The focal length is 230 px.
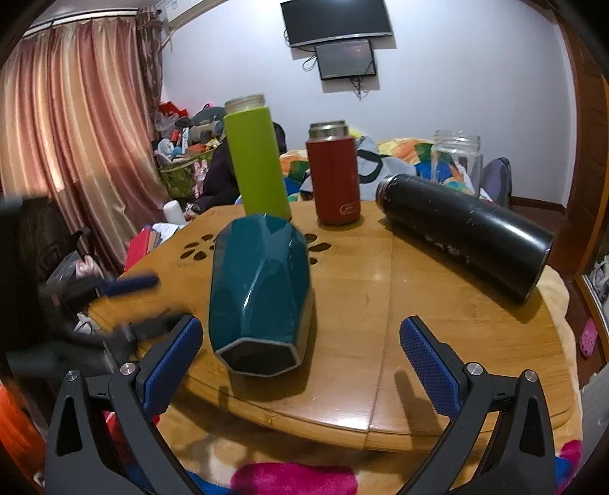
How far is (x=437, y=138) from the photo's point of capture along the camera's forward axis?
0.22 metres

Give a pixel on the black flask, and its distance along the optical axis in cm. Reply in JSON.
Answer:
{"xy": [464, 236], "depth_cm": 16.2}

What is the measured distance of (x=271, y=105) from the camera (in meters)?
1.59

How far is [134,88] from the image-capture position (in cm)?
130.2

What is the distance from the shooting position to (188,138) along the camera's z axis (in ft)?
5.43

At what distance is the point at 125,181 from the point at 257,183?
5.770 ft

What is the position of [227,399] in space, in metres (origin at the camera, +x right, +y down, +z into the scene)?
(-0.044, 0.090, 0.120)

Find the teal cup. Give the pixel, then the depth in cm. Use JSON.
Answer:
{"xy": [260, 296], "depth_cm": 11.2}

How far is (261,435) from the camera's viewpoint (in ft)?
0.49

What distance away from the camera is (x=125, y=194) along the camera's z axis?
1415 millimetres

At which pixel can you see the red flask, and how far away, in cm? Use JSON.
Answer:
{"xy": [335, 179], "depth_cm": 26.1}

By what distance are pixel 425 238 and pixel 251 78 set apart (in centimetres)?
192.5

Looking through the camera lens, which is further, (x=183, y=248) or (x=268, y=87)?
(x=268, y=87)

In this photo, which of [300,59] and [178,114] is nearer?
[300,59]

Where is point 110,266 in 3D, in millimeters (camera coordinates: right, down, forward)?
(-1408, 101, 1340)

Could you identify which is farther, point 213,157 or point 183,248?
point 213,157

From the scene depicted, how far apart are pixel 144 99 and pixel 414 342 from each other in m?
2.44

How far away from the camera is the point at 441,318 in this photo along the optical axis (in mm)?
145

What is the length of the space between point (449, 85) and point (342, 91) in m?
0.80

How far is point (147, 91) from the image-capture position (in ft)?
4.77

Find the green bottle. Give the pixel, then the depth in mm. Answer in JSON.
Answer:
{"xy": [257, 159], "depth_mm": 274}
